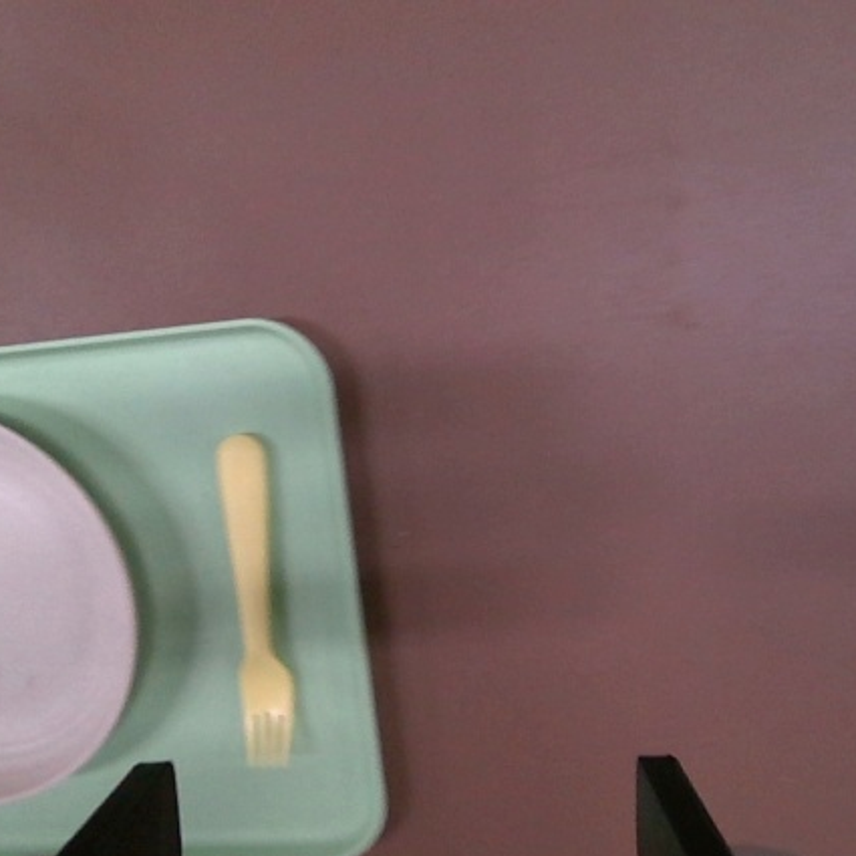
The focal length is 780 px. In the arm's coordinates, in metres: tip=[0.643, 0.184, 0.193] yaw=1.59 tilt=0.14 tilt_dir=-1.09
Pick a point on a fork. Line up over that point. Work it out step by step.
Fork: at (264, 675)
Where the gripper would land: (485, 541)
Gap right in the picture ≈ -0.105 m
Gap up in the picture ≈ -0.065 m
Picture right, in the arm's axes = (cos(yaw), sin(yaw)) = (cos(1.59), sin(1.59)) = (-0.019, 1.000)
Picture up, in the arm's axes = (-sin(yaw), cos(yaw)) = (-1.000, -0.019)
Move = gap right × picture right + gap up × picture up = -0.105 × (-0.019, 1.000) + (-0.065) × (-1.000, -0.019) = (0.067, -0.104) m
Goal = tip + move = (0.643, 0.184) + (0.067, -0.104) = (0.710, 0.080) m
Distance to move = √(0.067² + (-0.104)²) = 0.124 m
Lined up before moving (within 0.02 m)? 0.124 ≥ 0.02, so no
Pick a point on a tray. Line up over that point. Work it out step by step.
Tray: at (135, 407)
Where the gripper would land: (485, 541)
Gap right in the picture ≈ -0.159 m
Gap up in the picture ≈ 0.063 m
Picture right, in the arm's axes = (cos(yaw), sin(yaw)) = (cos(1.59), sin(1.59)) = (-0.019, 1.000)
Picture up, in the arm's axes = (-sin(yaw), cos(yaw)) = (-1.000, -0.019)
Move = gap right × picture right + gap up × picture up = -0.159 × (-0.019, 1.000) + 0.063 × (-1.000, -0.019) = (-0.060, -0.160) m
Goal = tip + move = (0.643, 0.184) + (-0.060, -0.160) = (0.583, 0.024) m
Distance to move = √((-0.060)² + (-0.160)²) = 0.171 m
Lined up before moving (within 0.02 m)? 0.171 ≥ 0.02, so no
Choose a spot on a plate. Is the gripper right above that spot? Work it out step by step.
Plate: at (15, 593)
Where the gripper would land: (485, 541)
Gap right in the picture ≈ -0.231 m
Gap up in the picture ≈ -0.028 m
Picture right, in the arm's axes = (cos(yaw), sin(yaw)) = (cos(1.59), sin(1.59)) = (-0.019, 1.000)
Picture up, in the arm's axes = (-sin(yaw), cos(yaw)) = (-1.000, -0.019)
Move = gap right × picture right + gap up × picture up = -0.231 × (-0.019, 1.000) + (-0.028) × (-1.000, -0.019) = (0.032, -0.230) m
Goal = tip + move = (0.643, 0.184) + (0.032, -0.230) = (0.675, -0.046) m
Distance to move = √(0.032² + (-0.230)²) = 0.232 m
Lined up (within 0.02 m)? 0.232 ≥ 0.02, so no
